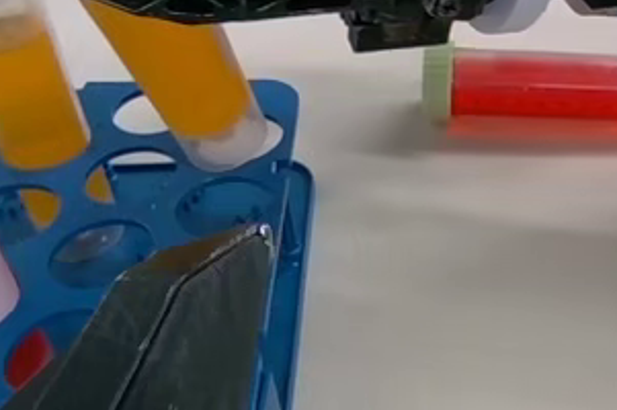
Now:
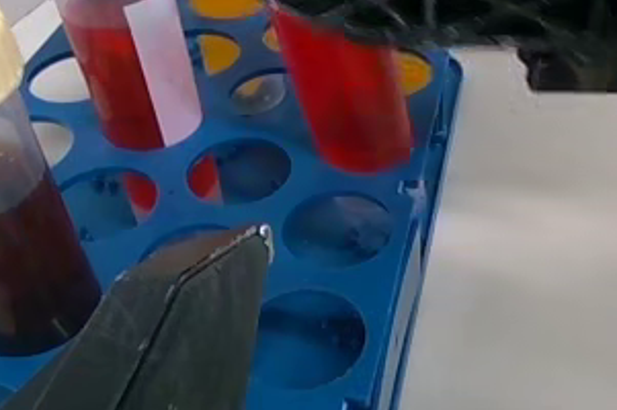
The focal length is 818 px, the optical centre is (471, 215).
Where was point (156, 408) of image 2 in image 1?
on the gripper
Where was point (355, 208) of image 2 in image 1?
hidden
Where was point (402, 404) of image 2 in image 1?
out of view
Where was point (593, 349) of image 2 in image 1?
out of view
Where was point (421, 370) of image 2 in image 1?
out of view
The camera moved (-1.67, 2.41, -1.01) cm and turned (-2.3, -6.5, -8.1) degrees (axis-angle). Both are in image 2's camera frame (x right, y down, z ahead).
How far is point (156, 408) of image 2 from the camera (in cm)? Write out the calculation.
Same point in image 1: it moves with the camera, so can't triangulate
Depth by eye ≈ 6.8 cm
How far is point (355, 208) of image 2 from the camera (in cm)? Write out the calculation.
Same point in image 1: hidden, so can't triangulate
Depth by eye ≈ 21.8 cm
